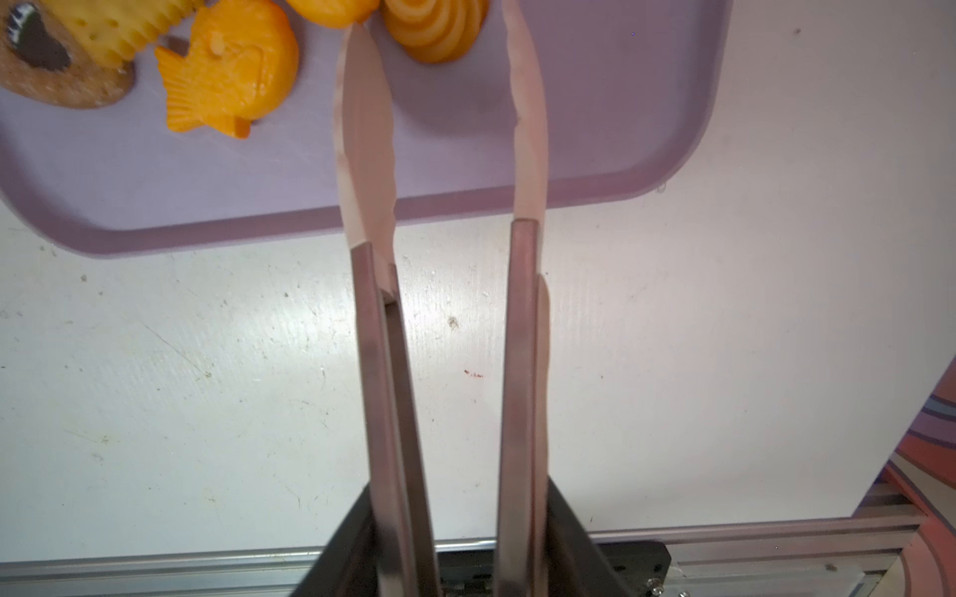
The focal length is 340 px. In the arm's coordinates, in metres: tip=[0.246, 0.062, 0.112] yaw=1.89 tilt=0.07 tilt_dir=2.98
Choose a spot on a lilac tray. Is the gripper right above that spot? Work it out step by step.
Lilac tray: pixel (114, 185)
Where the gripper would land: (461, 316)
Gap right in the picture ≈ -0.164 m
Gap up in the picture ≈ 0.067 m
Picture right, in the arm's axes = (cos(yaw), sin(yaw)) = (cos(1.89), sin(1.89)) = (-0.314, 0.949)
Picture up, in the arm's axes = (-sin(yaw), cos(yaw)) = (-0.949, -0.314)
Move = gap right × picture right + gap up × picture up = -0.164 × (-0.314, 0.949) + 0.067 × (-0.949, -0.314) = (-0.012, -0.177) m
Goal = tip + move = (0.246, 0.062) + (-0.012, -0.177) = (0.234, -0.115) m
Distance to move = √((-0.012)² + (-0.177)²) = 0.177 m
Lined up (within 0.02 m)? 0.177 ≥ 0.02, so no
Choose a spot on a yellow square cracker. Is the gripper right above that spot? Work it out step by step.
Yellow square cracker: pixel (114, 28)
Where the gripper would land: (461, 316)
Gap right in the picture ≈ -0.132 m
Gap up in the picture ≈ 0.122 m
Picture right, in the arm's axes = (cos(yaw), sin(yaw)) = (cos(1.89), sin(1.89)) = (-0.314, 0.949)
Picture up, in the arm's axes = (-sin(yaw), cos(yaw)) = (-0.949, -0.314)
Move = gap right × picture right + gap up × picture up = -0.132 × (-0.314, 0.949) + 0.122 × (-0.949, -0.314) = (-0.074, -0.164) m
Goal = tip + move = (0.246, 0.062) + (-0.074, -0.164) = (0.172, -0.102) m
Distance to move = √((-0.074)² + (-0.164)²) = 0.180 m
Lined up (within 0.02 m)? 0.180 ≥ 0.02, so no
